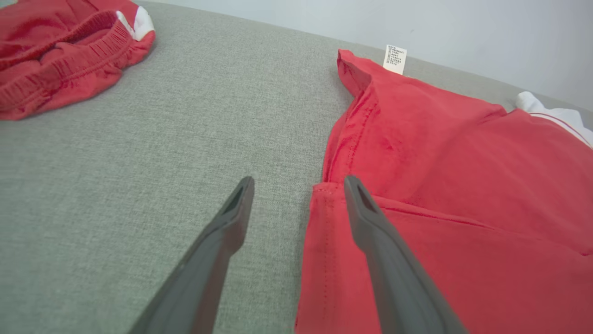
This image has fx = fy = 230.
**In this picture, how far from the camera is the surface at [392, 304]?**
about 6.0 cm

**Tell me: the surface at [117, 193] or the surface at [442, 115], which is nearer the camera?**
the surface at [117, 193]

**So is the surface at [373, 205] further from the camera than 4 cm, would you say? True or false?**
true

